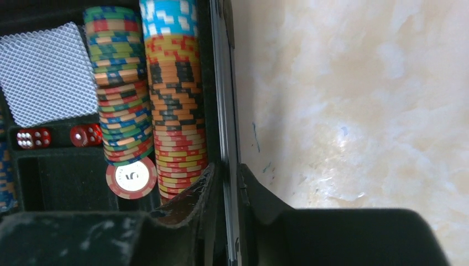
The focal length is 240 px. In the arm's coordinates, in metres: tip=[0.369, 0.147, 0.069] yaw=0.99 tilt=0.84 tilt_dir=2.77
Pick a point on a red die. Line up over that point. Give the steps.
Red die: at (33, 138)
Going straight down, the gripper lands at: (228, 167)
Error right in the image ≈ -0.190 m
Error up in the image ≈ 0.012 m
Image right, in the arm's axes = (cos(yaw), sin(yaw)) = (cos(0.99), sin(0.99)) = (0.549, 0.836)
Image up, in the arm's axes = (-sin(yaw), cos(yaw)) = (-0.836, 0.549)
Move = error right × image right + error up × image up = -0.190 × (0.549, 0.836) + 0.012 × (-0.836, 0.549) = (-0.114, -0.152) m
Goal = tip + move = (0.369, 0.147) + (-0.114, -0.152) = (0.255, -0.005) m
Distance to move = √((-0.114)² + (-0.152)²) = 0.190 m
Lined up before moving (within 0.02 m)? 0.190 ≥ 0.02, so no
